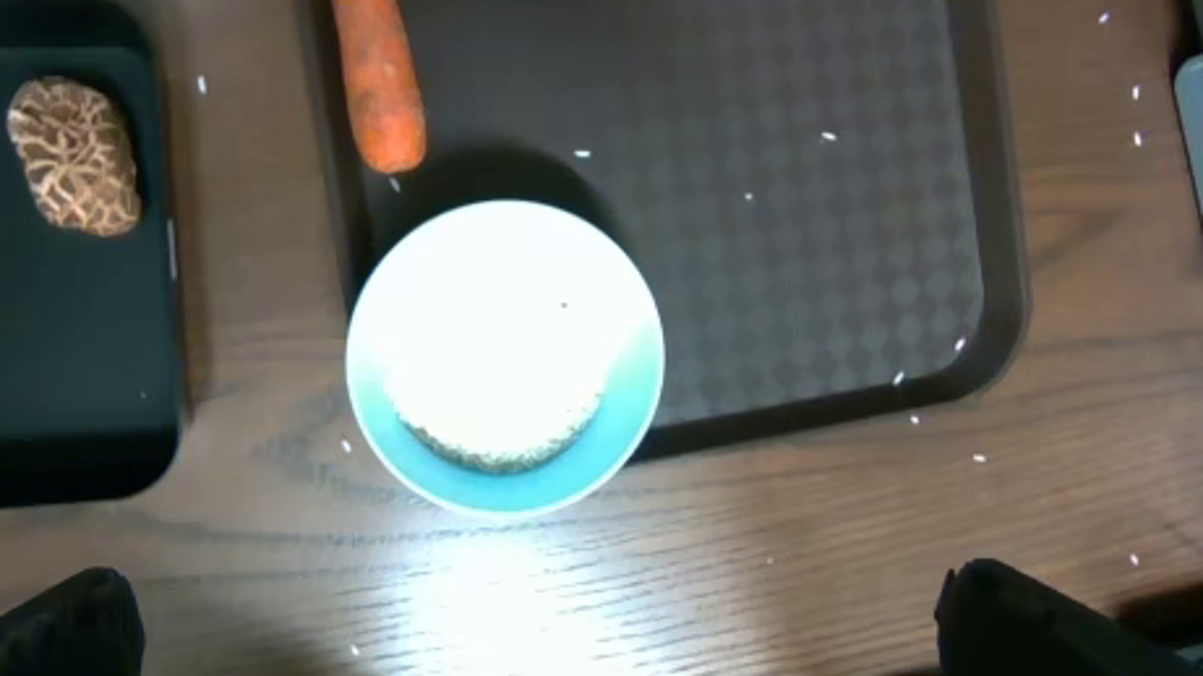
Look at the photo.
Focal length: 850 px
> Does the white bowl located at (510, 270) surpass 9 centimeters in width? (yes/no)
yes
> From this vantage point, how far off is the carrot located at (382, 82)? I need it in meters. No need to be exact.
Approximately 0.33 meters.
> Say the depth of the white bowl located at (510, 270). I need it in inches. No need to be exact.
Roughly 14 inches from the viewpoint.
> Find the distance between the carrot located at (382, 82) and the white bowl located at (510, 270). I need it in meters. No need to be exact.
They're about 0.09 meters apart.
